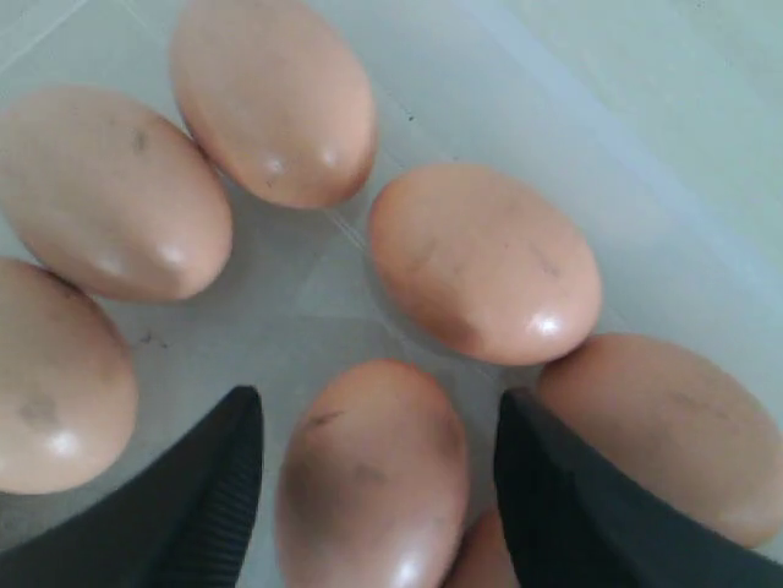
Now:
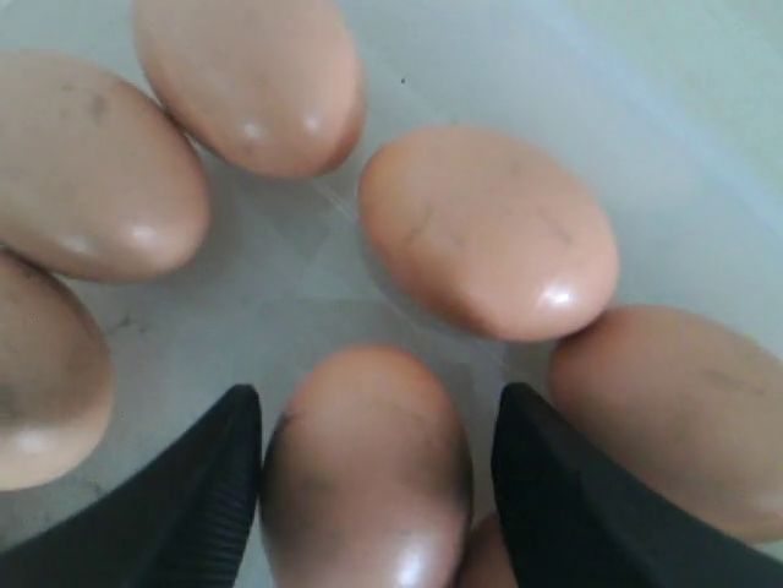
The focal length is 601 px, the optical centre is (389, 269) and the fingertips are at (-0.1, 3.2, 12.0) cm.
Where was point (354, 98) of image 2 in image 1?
[368, 137]
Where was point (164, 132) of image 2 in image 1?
[195, 165]
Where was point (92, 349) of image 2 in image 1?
[120, 363]
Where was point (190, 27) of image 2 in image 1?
[222, 70]
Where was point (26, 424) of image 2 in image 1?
[59, 432]
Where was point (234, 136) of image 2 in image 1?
[257, 170]
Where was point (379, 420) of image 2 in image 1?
[389, 426]
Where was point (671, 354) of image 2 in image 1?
[644, 378]
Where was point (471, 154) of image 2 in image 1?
[472, 192]
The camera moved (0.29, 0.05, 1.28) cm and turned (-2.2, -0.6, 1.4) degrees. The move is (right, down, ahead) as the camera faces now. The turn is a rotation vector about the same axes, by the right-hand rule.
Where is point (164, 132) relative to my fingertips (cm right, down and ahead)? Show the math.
Same point in image 1: (195, 165)
Lens distortion: small
With the camera's turn undone = (195, 165) rotated by (2.2, 0.6, -1.4) degrees = (198, 146)
Parallax in x = 198 - 164 = 34 px
Pixels from centre = 198 - 389 = -191 px
Depth = (focal length * move right - pixels from centre * move ahead) / parallax = (601 * 0.29 - (-191) * 1.28) / 34 = (174.29 - (-244.48)) / 34 = 418.77 / 34 = 12.3 cm
Right of the camera = (x - centre x) * depth / focal length = (164 - 389) * 12.3 / 601 = -4.6 cm
Down from the camera = (y - centre y) * depth / focal length = (132 - 269) * 12.3 / 601 = -2.8 cm
Offset = (right, down, depth) - fingertips = (-4.6, -2.8, 12.3) - (-0.1, 3.2, 12.0) = (-4.5, -6.0, 0.3) cm
If I closed now, would that point be between the fingertips? no
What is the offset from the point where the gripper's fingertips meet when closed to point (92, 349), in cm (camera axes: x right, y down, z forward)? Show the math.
Same point in image 1: (120, 363)
Lens distortion: small
With the camera's turn undone = (120, 363) rotated by (2.2, 0.6, -1.4) degrees = (131, 346)
Parallax in x = 131 - 92 = 39 px
Pixels from centre = 131 - 389 = -258 px
Depth = (focal length * move right - pixels from centre * move ahead) / parallax = (601 * 0.29 - (-258) * 1.28) / 39 = (174.29 - (-330.24)) / 39 = 504.53 / 39 = 12.9 cm
Right of the camera = (x - centre x) * depth / focal length = (92 - 389) * 12.9 / 601 = -6.4 cm
Down from the camera = (y - centre y) * depth / focal length = (349 - 269) * 12.9 / 601 = 1.7 cm
Offset = (right, down, depth) - fingertips = (-6.4, 1.7, 12.9) - (-0.1, 3.2, 12.0) = (-6.3, -1.5, 0.9) cm
If I closed now, would that point be between the fingertips? no
